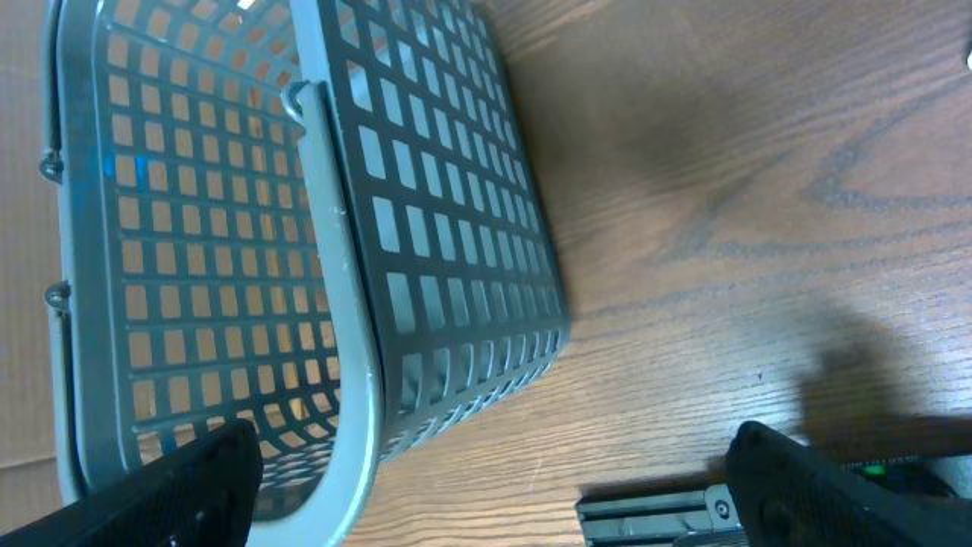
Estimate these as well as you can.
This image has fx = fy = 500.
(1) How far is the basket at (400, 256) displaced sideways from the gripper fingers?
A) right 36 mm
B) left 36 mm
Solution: B)
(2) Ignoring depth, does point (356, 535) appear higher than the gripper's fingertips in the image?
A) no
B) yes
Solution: A)
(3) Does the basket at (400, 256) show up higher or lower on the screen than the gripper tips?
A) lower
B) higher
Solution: B)
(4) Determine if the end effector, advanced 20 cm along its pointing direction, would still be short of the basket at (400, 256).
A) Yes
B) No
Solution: B)
